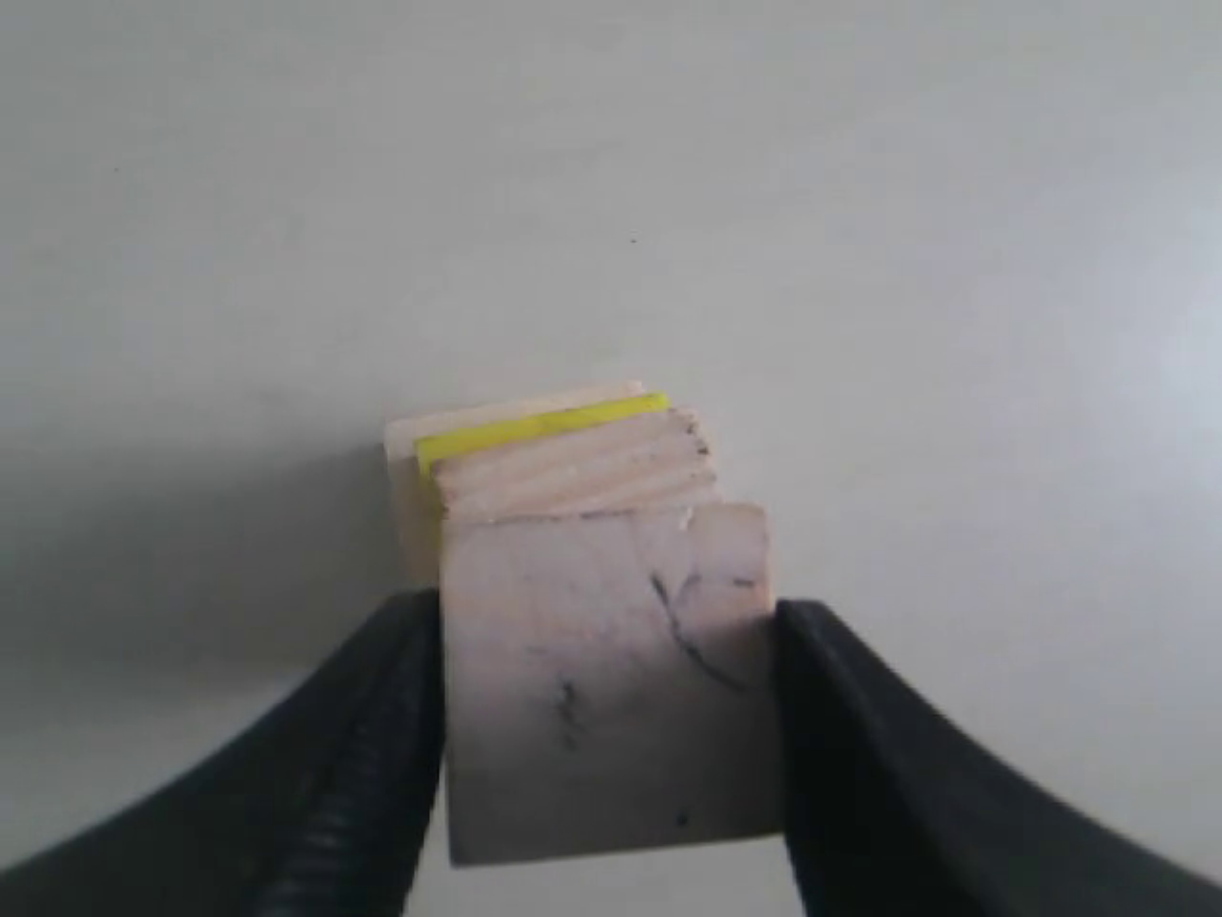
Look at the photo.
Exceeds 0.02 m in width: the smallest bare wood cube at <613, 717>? Yep
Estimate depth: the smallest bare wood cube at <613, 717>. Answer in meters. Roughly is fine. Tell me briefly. Along the camera's viewing axis, the smallest bare wood cube at <613, 717> is 0.11 m out.
